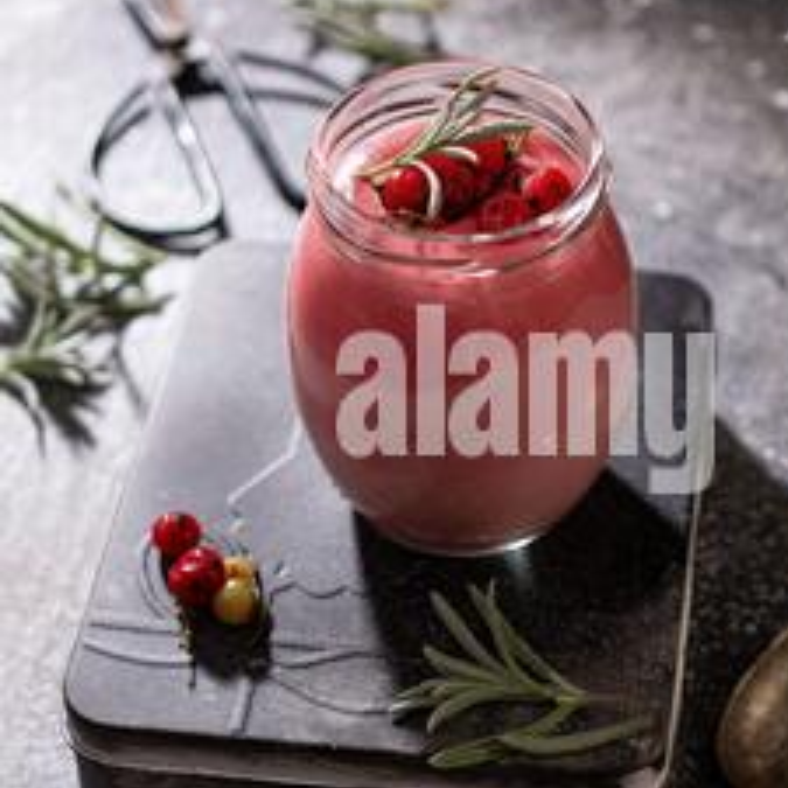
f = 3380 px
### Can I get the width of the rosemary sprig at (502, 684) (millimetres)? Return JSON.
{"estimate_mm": 28}

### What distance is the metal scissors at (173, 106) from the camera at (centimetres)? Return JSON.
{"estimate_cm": 84.8}

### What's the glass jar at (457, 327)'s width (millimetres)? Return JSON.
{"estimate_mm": 69}

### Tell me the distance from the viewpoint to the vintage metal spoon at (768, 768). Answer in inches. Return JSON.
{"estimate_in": 27.3}

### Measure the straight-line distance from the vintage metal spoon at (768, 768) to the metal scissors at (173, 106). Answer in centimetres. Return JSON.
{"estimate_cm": 25.7}

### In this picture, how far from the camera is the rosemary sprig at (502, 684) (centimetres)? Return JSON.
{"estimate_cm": 67.8}

